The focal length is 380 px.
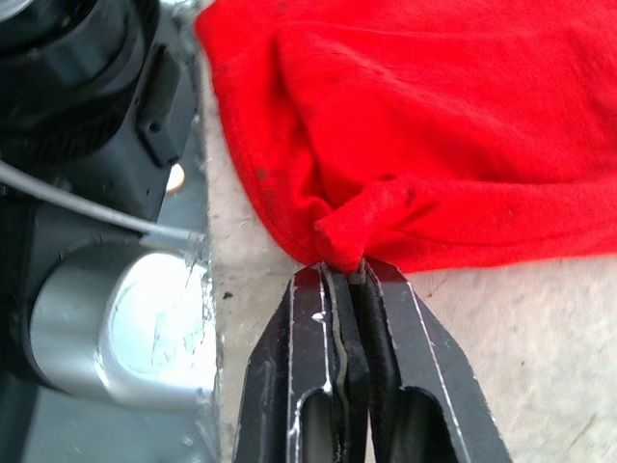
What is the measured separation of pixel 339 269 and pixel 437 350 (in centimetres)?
2.7

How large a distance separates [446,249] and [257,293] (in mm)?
54

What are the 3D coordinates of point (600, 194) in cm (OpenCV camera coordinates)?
(8.4, -1.0, 10.6)

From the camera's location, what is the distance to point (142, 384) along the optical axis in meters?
0.222

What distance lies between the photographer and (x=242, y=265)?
0.364 ft

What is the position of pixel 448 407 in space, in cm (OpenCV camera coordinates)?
(2.1, 2.7, 5.5)

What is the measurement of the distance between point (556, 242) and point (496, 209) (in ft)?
0.067

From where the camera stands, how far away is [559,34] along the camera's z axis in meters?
0.134

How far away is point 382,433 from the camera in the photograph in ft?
0.204

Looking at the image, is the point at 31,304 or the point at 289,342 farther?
the point at 31,304

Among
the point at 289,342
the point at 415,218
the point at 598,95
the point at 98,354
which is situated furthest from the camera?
the point at 98,354

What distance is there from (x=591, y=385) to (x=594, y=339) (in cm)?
1.3

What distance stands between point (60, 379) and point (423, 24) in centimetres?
25.9

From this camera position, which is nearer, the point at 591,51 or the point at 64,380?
the point at 591,51

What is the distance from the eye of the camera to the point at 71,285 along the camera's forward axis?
21.3 centimetres

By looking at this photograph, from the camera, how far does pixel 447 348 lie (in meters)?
0.063

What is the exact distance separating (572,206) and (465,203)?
0.032 m

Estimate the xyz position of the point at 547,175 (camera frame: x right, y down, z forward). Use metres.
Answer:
(0.072, -0.016, 0.111)

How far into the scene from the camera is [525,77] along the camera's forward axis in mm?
127

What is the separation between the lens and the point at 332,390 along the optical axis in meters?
0.057

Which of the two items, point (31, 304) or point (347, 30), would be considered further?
point (31, 304)

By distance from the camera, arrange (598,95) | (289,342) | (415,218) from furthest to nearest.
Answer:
(598,95)
(415,218)
(289,342)

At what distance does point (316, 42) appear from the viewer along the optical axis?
12.3 cm
